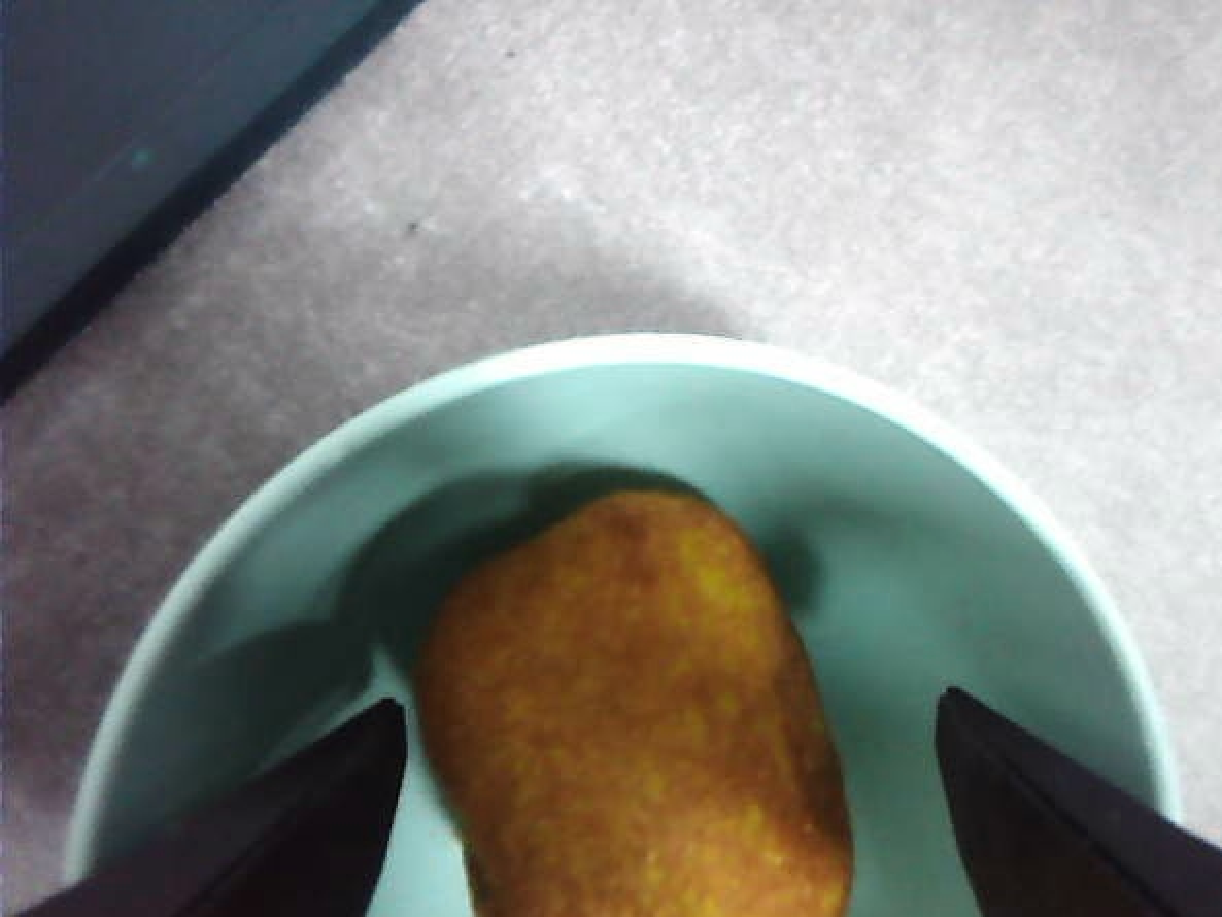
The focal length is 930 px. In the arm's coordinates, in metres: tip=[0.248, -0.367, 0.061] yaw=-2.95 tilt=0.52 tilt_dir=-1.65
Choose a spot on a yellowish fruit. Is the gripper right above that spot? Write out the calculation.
Yellowish fruit: at (633, 742)
Going straight down, the gripper lands at: (682, 720)
Offset right in the image ≈ -0.007 m
Offset up in the image ≈ -0.002 m
Image right, in the arm's axes = (cos(yaw), sin(yaw)) = (cos(-2.95), sin(-2.95)) = (-0.982, -0.190)
Image up, in the arm's axes = (-sin(yaw), cos(yaw)) = (0.190, -0.982)
Move = offset right * image right + offset up * image up = -0.007 * (-0.982, -0.190) + (-0.002) * (0.190, -0.982) = (0.006, 0.003) m
Target = tip + move = (0.248, -0.367) + (0.006, 0.003) = (0.254, -0.364) m
Distance to move = sqrt(0.006^2 + 0.003^2) = 0.007 m
Lined up (within 0.02 m)? 0.007 < 0.02, so yes
